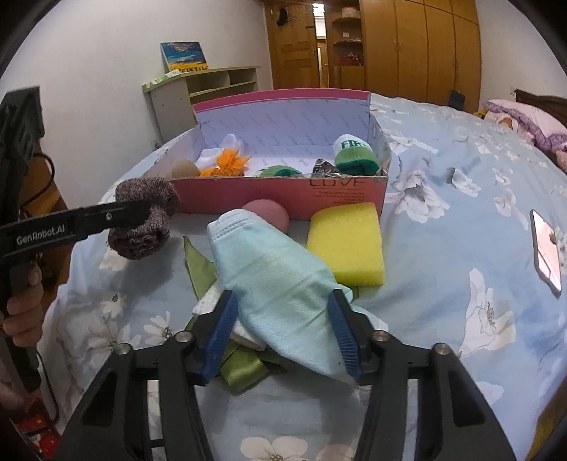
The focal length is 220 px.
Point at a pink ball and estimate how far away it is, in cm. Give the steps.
Pixel: (268, 213)
Endpoints: (251, 200), (289, 223)
Size in pixels = sqrt((289 - 251)^2 + (223 - 200)^2) = 44 px
Physical size: about 3.6 cm
Depth = focal length * physical size / size in pixels = 220 * 3.6 / 44 = 18.0 cm
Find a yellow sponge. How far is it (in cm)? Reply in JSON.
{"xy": [346, 245], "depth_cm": 14.7}
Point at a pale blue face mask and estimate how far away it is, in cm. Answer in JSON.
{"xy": [280, 277], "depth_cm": 11.7}
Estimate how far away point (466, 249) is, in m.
0.139
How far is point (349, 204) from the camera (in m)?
0.174
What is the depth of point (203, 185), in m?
0.195
